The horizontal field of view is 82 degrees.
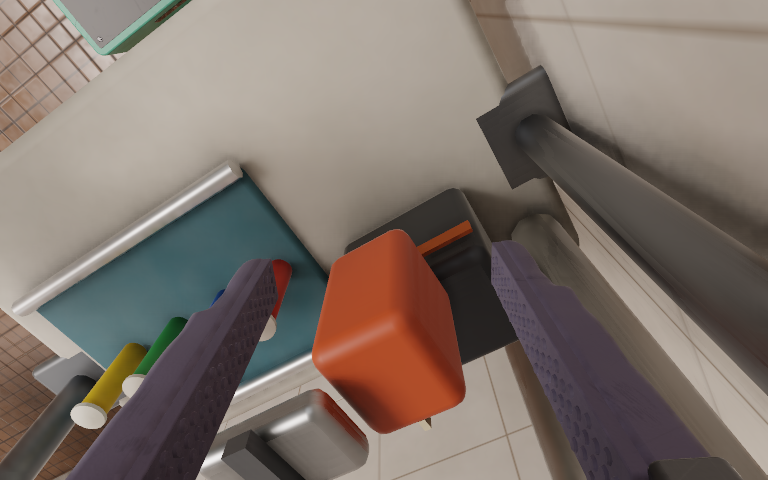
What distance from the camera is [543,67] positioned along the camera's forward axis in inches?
15.33

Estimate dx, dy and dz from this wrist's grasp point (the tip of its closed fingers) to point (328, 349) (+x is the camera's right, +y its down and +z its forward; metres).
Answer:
(-0.027, 0.042, 0.051)

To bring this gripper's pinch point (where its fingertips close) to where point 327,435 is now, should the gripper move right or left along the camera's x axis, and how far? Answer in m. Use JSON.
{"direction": "left", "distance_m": 0.026}

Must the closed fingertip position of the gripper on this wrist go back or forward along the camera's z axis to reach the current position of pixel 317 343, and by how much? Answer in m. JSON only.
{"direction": "forward", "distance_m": 0.057}

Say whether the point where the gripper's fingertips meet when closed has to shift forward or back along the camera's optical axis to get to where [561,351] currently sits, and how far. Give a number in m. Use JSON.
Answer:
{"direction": "back", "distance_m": 0.067}

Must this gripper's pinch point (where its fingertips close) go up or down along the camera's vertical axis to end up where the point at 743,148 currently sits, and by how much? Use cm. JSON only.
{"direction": "up", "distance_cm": 4.8}

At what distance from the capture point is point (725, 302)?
16.2 centimetres

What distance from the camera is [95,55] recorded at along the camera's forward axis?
3.681 feet

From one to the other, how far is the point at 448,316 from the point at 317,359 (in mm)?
92

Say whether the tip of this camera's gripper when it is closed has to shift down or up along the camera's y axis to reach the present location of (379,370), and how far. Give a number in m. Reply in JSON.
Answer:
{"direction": "down", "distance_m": 0.053}

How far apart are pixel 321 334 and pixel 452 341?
0.077 m

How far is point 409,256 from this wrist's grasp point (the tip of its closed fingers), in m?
0.096

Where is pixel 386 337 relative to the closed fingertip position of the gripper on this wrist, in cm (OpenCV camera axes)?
(0.2, 3.5, 4.3)

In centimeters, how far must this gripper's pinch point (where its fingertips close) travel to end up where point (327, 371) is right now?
8.1

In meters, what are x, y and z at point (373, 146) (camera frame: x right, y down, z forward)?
(-0.010, -0.087, 0.417)

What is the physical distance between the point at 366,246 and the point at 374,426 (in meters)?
0.107

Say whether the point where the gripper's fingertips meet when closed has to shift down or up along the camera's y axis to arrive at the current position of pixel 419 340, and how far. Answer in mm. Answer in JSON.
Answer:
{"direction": "down", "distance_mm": 37}

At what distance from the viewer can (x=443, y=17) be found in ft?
1.207

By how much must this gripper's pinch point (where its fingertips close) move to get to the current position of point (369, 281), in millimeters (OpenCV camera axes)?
(-7, 12, 79)

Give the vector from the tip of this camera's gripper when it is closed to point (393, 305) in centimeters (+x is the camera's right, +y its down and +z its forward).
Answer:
(0.5, 2.0, 4.7)
